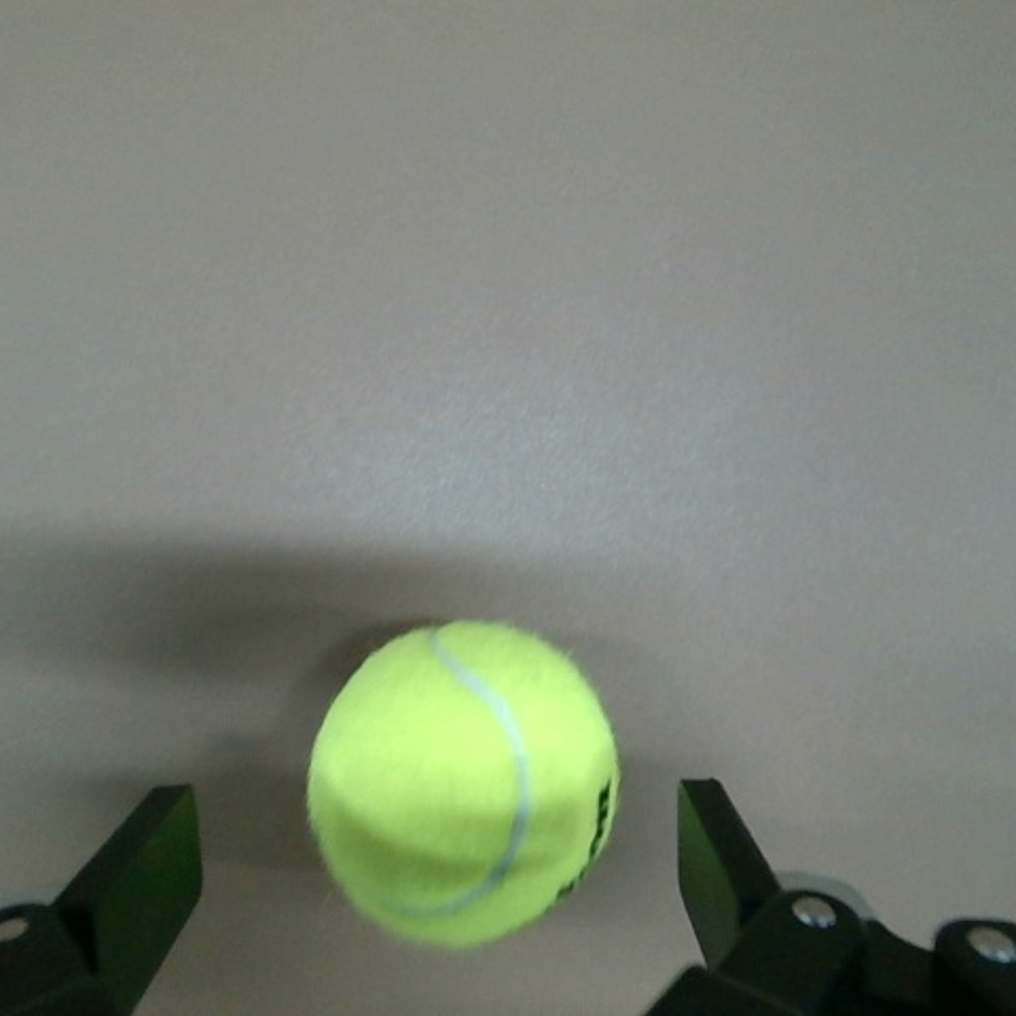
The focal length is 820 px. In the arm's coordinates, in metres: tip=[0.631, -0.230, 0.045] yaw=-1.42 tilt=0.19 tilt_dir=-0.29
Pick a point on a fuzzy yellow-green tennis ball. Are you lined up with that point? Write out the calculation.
Fuzzy yellow-green tennis ball: pixel (462, 779)
Spot straight below the gripper: (439, 809)
Gap right in the picture ≈ 0.004 m
Gap up in the picture ≈ 0.008 m
Picture right, in the arm's axes = (cos(yaw), sin(yaw)) = (cos(-1.42), sin(-1.42)) = (0.150, -0.989)
Picture up, in the arm's axes = (-sin(yaw), cos(yaw)) = (0.989, 0.150)
Move = gap right × picture right + gap up × picture up = 0.004 × (0.150, -0.989) + 0.008 × (0.989, 0.150) = (0.009, -0.003) m
New position = tip + move = (0.631, -0.230) + (0.009, -0.003) = (0.640, -0.233) m
Length of the move = √(0.009² + (-0.003)²) = 0.009 m
Lined up (within 0.02 m)? 0.009 < 0.02, so yes
